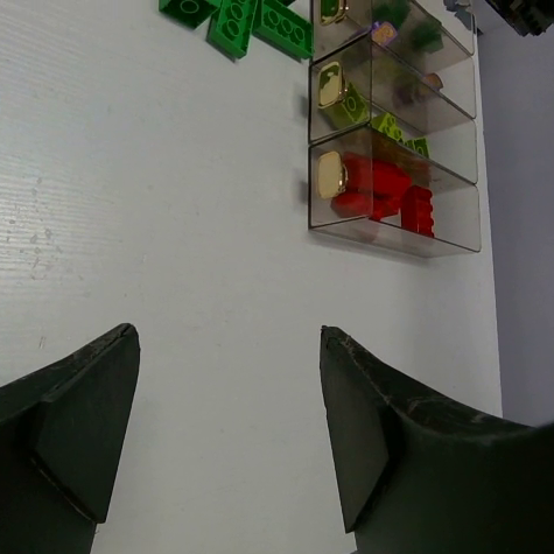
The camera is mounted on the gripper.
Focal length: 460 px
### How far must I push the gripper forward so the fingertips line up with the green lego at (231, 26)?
Looking down the gripper's axis, the fingertips are behind the green lego at (231, 26) by 30.2 cm.

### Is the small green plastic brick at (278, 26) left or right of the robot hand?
To grasp the small green plastic brick at (278, 26), the jaws have to slide right.

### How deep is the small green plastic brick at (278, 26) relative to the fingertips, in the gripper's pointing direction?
In the gripper's forward direction, the gap from the tips to the small green plastic brick at (278, 26) measures 34.1 cm.

